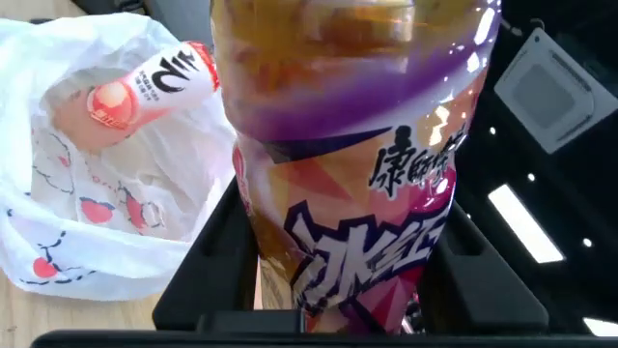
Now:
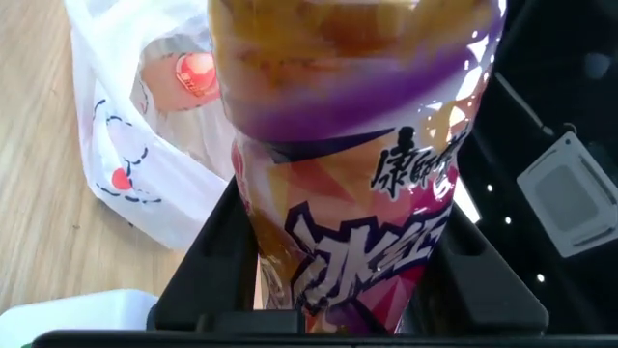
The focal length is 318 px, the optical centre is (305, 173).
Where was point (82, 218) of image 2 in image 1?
[17, 316]
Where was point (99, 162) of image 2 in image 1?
[15, 257]
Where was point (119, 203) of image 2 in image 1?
[52, 288]
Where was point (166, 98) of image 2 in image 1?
[90, 139]
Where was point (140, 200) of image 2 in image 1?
[73, 279]
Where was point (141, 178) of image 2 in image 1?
[66, 257]
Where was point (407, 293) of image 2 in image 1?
on the gripper
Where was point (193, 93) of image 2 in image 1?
[117, 126]
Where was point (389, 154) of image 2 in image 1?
on the gripper
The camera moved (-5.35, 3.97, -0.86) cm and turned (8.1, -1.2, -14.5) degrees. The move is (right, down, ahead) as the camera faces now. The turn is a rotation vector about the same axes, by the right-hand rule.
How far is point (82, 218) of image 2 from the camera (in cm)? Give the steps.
In image 1: (17, 316)
Lens distortion: small
Corrected for the turn = (17, 316) rotated by (-8.1, 1.2, 14.5) degrees = (-21, 288)
Shift in x = -21 − 82 = -103 px
Pixels from centre = -21 − 305 = -326 px
Depth = (focal length × move right − pixels from centre × move ahead) ÷ shift = (318 × (-5.35) − (-326) × (-0.86)) ÷ (-103) = (-1701.3 − 280.36) ÷ (-103) = -1981.66 ÷ (-103) = 19.2 cm
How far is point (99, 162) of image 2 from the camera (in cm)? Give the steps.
In image 1: (15, 257)
Lens distortion: small
Corrected for the turn = (15, 257) rotated by (-8.1, 1.2, 14.5) degrees = (1, 227)
Shift in x = 1 − 99 = -98 px
Pixels from centre = 1 − 305 = -304 px
Depth = (focal length × move right − pixels from centre × move ahead) ÷ shift = (318 × (-5.35) − (-304) × (-0.86)) ÷ (-98) = (-1701.3 − 261.44) ÷ (-98) = -1962.74 ÷ (-98) = 20.0 cm
